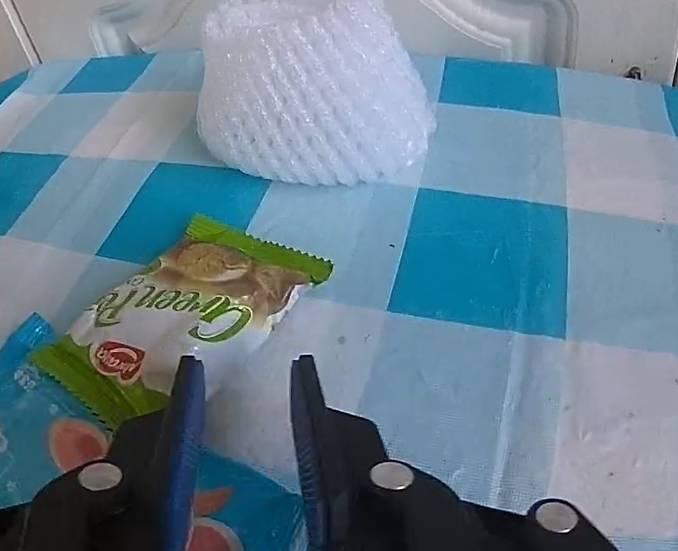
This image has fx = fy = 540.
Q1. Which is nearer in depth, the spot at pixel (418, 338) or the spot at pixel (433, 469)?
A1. The spot at pixel (433, 469)

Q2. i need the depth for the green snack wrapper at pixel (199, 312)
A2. 145 mm

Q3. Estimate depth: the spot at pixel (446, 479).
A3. 132 mm

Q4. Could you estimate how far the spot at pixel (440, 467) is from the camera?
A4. 134 mm

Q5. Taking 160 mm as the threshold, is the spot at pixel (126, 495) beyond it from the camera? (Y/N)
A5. N

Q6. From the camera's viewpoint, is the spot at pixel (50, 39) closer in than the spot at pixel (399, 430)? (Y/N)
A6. N

